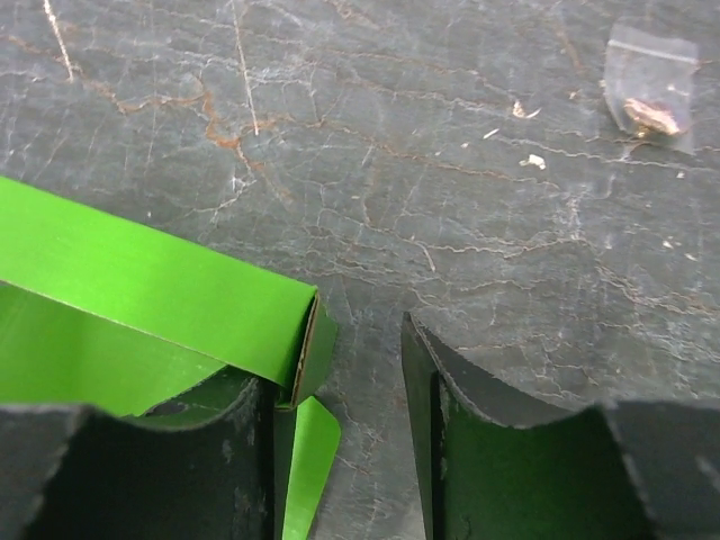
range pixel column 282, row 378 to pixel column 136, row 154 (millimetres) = 142
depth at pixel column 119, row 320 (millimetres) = 91
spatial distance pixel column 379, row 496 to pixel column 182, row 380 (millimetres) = 86
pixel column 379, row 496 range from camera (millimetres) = 162
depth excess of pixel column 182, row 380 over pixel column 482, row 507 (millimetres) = 102
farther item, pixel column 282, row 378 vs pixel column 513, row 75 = pixel column 513, row 75
